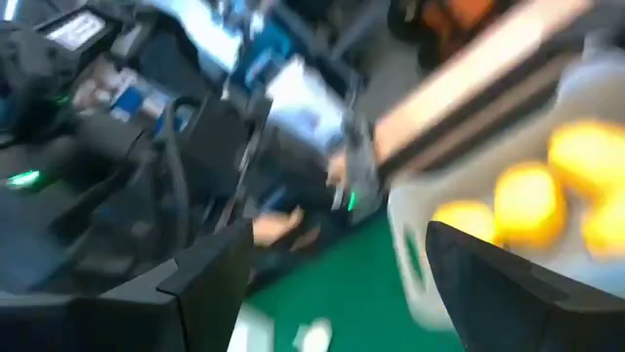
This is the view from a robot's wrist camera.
From the middle of the image, which direction, left or right, should a sideways sweep go so that it reaches the border having never met the yellow-orange oval fruit at (587, 143)?
left
If the photo were rotated 360 degrees, which side would the yellow-orange oval fruit at (587, 143) end up on, right or left?
right
If I nudge the yellow fruit at (530, 201) horizontally to increase its separation from the gripper, does it move right or left?
right
